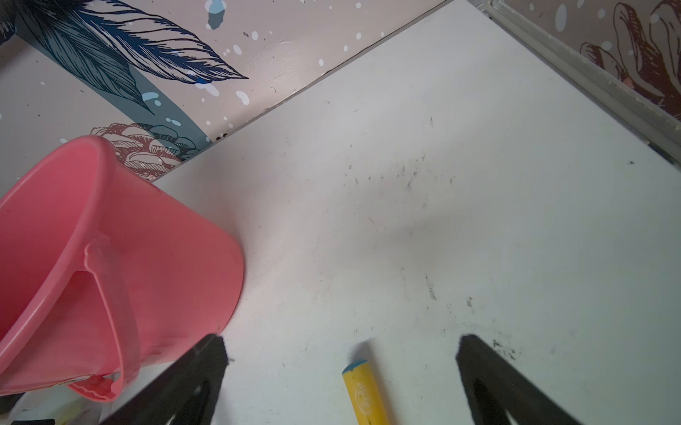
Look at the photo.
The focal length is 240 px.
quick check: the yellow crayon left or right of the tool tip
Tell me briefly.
Right, I think.

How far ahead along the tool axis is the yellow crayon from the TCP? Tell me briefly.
5.3cm in the pointing direction.

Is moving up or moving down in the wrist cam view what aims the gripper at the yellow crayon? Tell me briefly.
Shift down.

